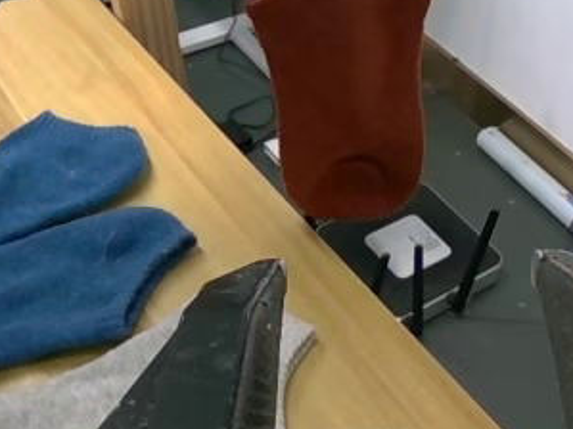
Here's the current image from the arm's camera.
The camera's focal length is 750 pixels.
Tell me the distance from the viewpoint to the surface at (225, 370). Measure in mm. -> That's 73mm.
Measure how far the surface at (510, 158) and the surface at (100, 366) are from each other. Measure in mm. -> Around 1187mm, point to point.
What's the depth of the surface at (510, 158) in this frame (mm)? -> Maybe 1447mm.
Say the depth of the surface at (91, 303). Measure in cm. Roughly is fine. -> Estimated at 43cm.
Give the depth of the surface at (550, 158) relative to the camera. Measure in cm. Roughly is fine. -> The surface at (550, 158) sits about 138cm away.
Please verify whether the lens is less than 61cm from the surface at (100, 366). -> Yes.
